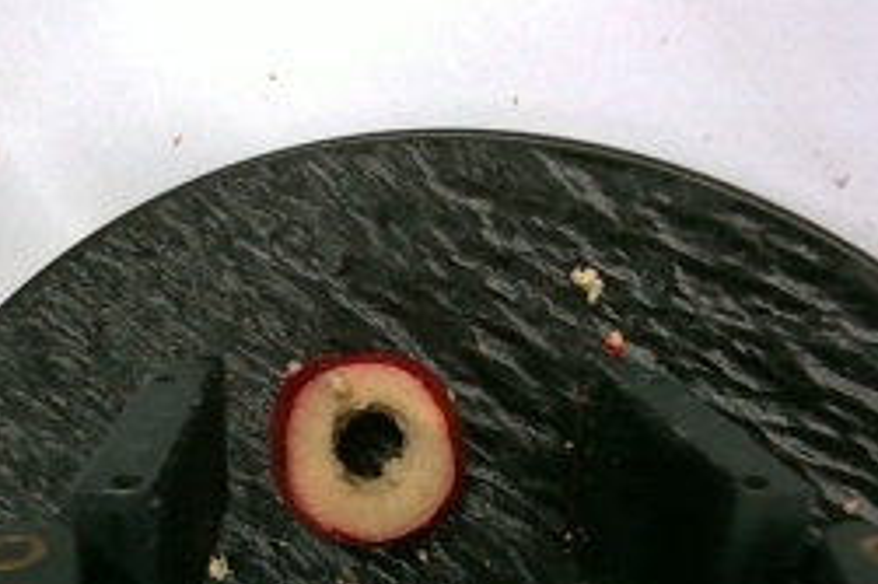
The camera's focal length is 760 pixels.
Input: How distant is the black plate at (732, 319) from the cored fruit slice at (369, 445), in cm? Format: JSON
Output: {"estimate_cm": 5.7}
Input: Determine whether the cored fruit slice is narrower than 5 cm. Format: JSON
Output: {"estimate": true}
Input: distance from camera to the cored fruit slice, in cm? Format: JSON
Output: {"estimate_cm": 11.4}
